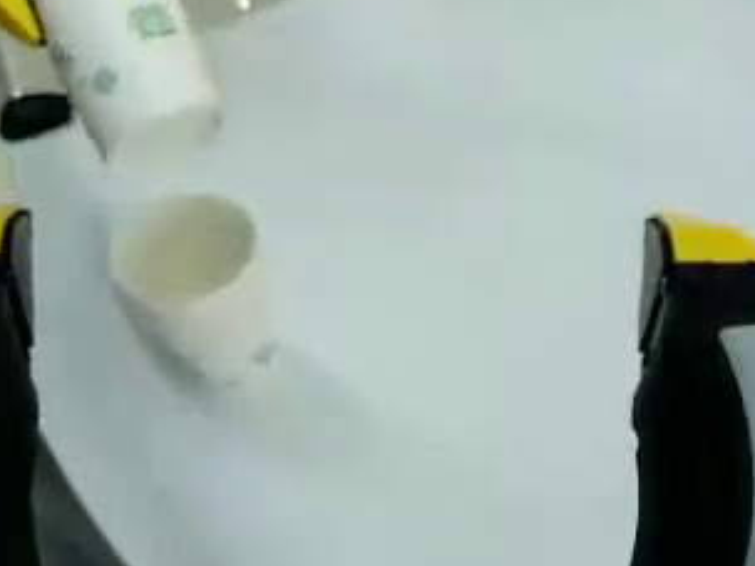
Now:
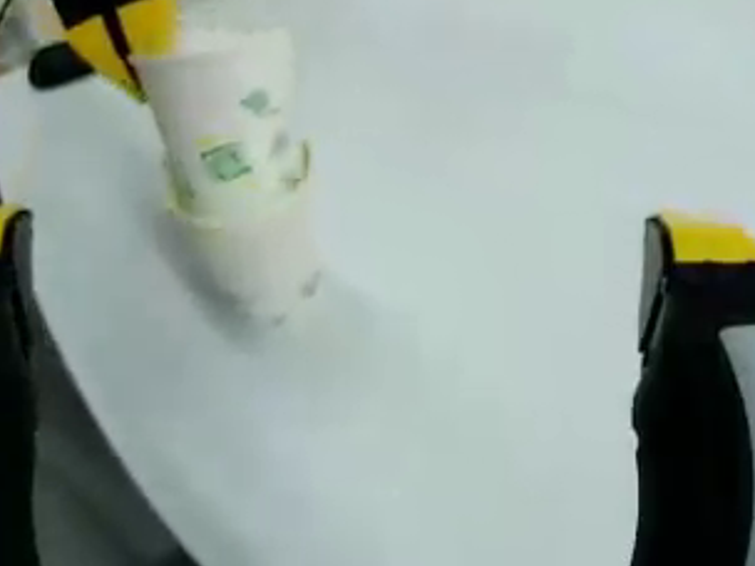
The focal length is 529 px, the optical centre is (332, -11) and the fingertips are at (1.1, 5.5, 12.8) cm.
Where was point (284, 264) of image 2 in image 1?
[237, 327]
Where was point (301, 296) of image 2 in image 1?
[255, 362]
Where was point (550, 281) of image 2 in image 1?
[517, 343]
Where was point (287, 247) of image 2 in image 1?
[242, 309]
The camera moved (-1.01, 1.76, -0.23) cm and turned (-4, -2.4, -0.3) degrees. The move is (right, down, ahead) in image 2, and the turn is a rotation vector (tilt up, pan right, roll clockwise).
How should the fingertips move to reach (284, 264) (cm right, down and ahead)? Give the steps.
Match in image 1: (237, 327)
Lens distortion: too large to triangulate
Depth ~ 21.8 cm
Right of the camera ~ -2.2 cm
Down from the camera ~ 12.6 cm
Offset = (right, down, depth) - fingertips = (-2.2, 12.6, 21.8) - (1.1, 5.5, 12.8) = (-3.3, 7.1, 9.0) cm
Between the fingers? no
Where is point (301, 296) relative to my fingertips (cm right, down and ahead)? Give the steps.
Match in image 1: (255, 362)
Lens distortion: too large to triangulate
Depth ~ 23.6 cm
Right of the camera ~ -1.6 cm
Down from the camera ~ 15.6 cm
Offset = (right, down, depth) - fingertips = (-1.6, 15.6, 23.6) - (1.1, 5.5, 12.8) = (-2.7, 10.1, 10.8) cm
Between the fingers? no
